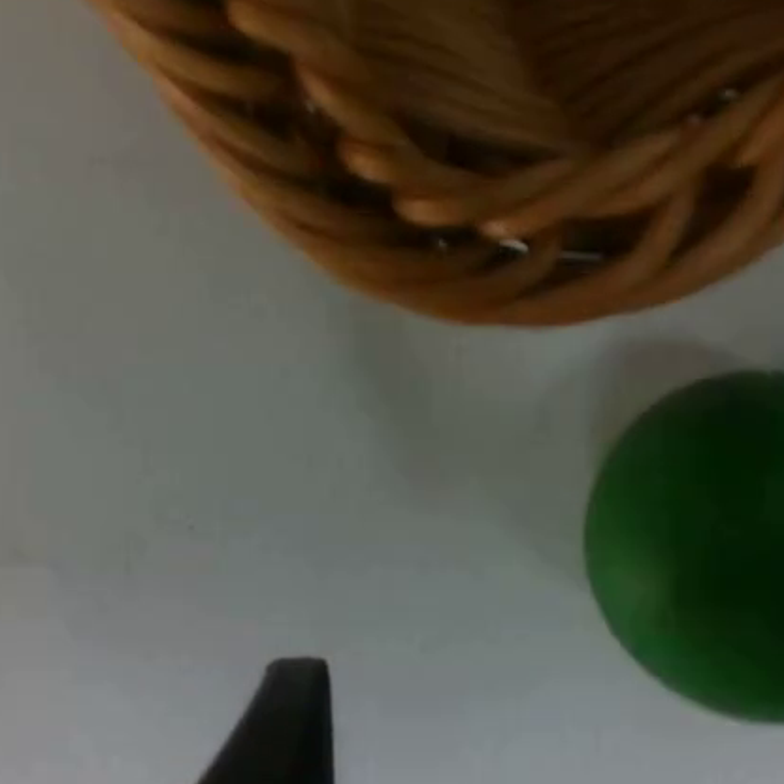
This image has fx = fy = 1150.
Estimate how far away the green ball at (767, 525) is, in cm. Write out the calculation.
Actual size ≈ 4.3 cm
Edge pixels: (767, 372), (767, 720)
Apparent size = 720 - 372 = 348 px
Depth = focal length · actual size / apparent size = 1150 · 4.3 / 348 = 14.2 cm
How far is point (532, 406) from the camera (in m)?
0.163
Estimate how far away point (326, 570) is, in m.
0.166
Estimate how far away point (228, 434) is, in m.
0.163
